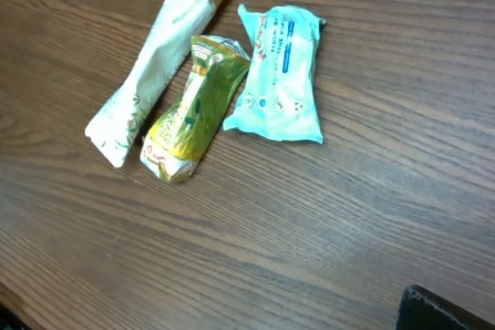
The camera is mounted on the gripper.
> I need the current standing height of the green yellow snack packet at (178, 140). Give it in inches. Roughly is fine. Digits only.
2
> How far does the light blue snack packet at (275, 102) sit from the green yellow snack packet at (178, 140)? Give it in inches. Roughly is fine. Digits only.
4
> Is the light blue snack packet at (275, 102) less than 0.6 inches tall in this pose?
No
